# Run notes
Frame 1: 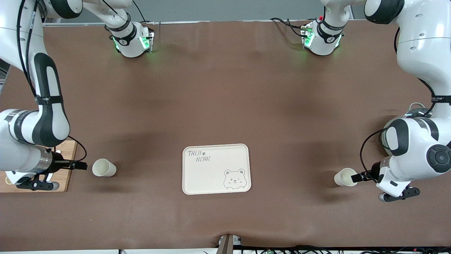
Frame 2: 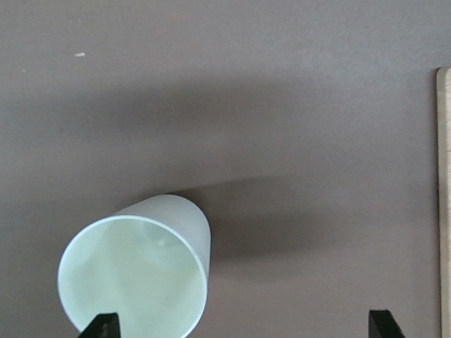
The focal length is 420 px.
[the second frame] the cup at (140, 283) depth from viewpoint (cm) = 27
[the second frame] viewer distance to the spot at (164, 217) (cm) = 22
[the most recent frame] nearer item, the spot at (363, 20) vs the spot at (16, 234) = spot at (363, 20)
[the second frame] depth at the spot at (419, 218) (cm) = 27
